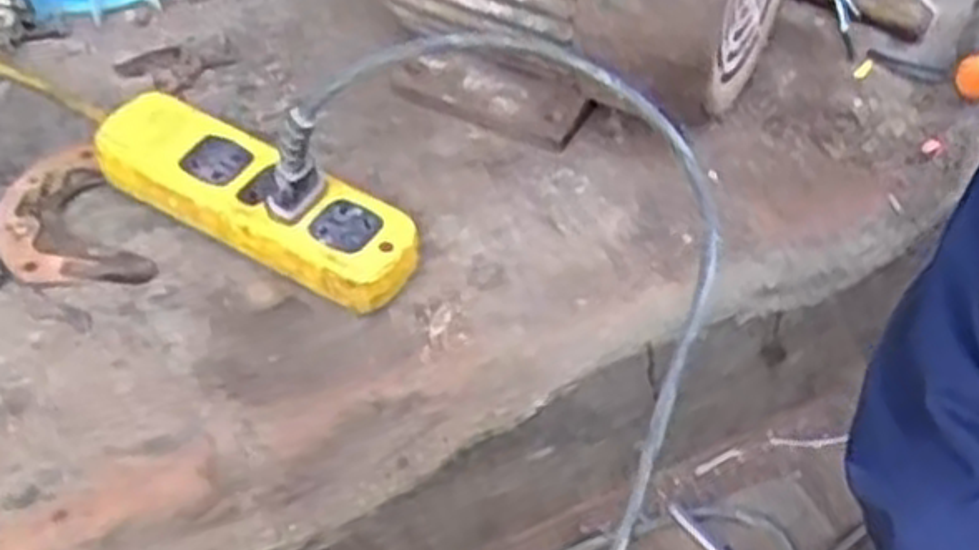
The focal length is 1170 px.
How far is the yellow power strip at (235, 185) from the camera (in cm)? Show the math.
Edges: (100, 123), (412, 277)
True span ≈ 19.1 cm
Span in the image = √((412 − 100)² + (277 − 123)²) = 348 px
Depth = focal length × true span ÷ span in the image = 1170 × 19.1 ÷ 348 = 64.2 cm
